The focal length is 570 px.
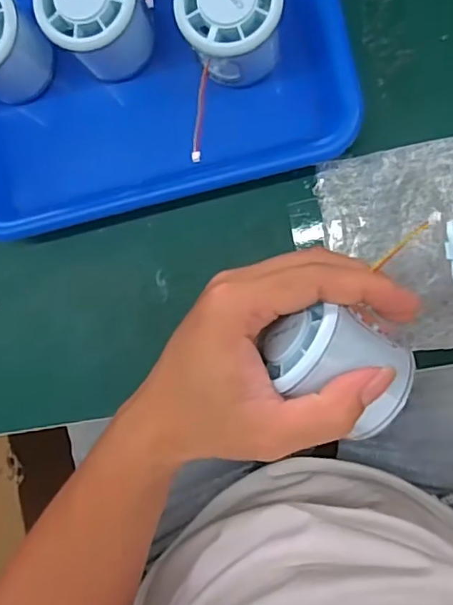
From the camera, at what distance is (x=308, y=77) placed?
34.0cm

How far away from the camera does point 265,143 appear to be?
1.167ft

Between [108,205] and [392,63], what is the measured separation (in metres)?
0.20

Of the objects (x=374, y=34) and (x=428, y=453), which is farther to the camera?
(x=428, y=453)

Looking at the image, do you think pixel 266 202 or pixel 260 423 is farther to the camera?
pixel 266 202

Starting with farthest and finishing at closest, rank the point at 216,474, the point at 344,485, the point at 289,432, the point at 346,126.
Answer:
1. the point at 216,474
2. the point at 344,485
3. the point at 346,126
4. the point at 289,432

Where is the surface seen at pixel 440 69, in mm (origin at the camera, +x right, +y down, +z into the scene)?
(129, -140, 340)

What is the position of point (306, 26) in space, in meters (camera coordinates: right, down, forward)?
(0.048, -0.165, 0.337)

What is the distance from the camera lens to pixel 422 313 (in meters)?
0.34

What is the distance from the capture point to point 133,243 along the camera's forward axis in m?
0.37

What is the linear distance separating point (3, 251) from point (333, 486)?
0.29 meters

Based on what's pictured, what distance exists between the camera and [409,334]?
1.114 ft

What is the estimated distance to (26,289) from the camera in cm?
38.2

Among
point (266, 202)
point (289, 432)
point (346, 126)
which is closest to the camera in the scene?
point (289, 432)

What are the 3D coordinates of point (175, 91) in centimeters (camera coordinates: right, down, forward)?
(-3.4, -14.2, 37.7)

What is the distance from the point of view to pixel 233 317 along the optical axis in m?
0.25

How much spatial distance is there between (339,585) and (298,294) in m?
0.18

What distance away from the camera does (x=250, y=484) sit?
0.45 m

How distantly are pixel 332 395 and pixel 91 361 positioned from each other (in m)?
0.20

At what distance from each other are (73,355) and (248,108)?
0.20 meters

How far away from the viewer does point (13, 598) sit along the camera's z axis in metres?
0.32

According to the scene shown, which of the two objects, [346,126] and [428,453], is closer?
[346,126]

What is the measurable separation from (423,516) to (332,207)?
22.8 cm
